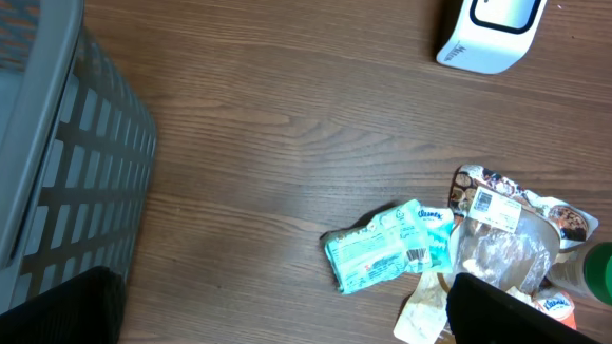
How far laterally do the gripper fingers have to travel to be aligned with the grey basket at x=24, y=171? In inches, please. 4.3 inches left
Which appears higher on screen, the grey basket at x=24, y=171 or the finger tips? the grey basket at x=24, y=171
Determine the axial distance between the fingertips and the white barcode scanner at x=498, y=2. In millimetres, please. 346 millimetres
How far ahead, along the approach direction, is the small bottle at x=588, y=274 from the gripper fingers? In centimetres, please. 19.7 centimetres
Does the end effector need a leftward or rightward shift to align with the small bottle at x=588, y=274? right
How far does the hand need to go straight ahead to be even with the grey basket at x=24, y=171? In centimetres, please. 5.7 centimetres
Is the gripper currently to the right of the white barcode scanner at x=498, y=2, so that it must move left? no
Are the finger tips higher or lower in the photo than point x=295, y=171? lower
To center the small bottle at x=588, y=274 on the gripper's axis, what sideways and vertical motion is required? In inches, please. 12.5 inches right; 7.2 inches down
